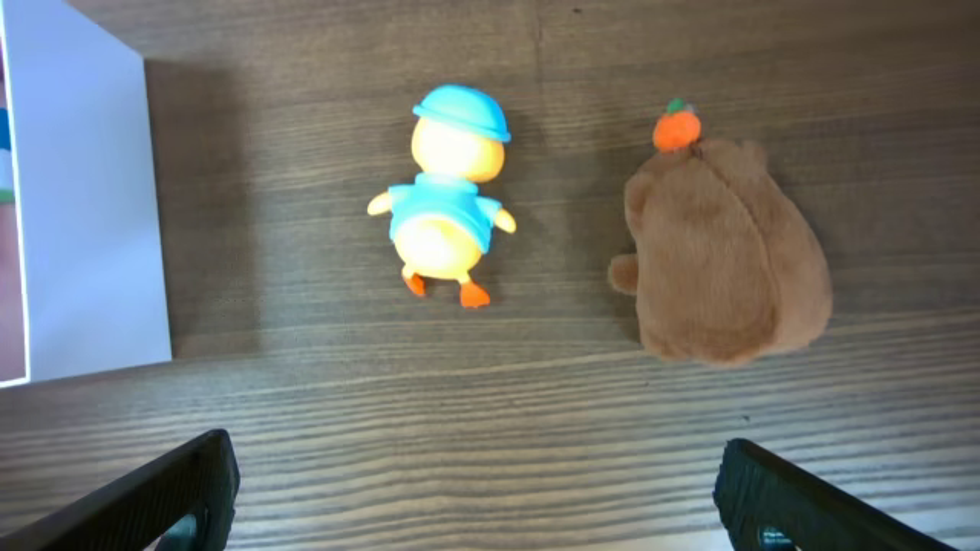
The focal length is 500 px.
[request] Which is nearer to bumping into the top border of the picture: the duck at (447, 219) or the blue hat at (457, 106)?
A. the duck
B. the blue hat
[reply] B
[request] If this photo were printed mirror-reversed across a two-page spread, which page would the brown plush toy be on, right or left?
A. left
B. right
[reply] A
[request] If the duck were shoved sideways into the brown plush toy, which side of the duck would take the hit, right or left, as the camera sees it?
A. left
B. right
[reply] B
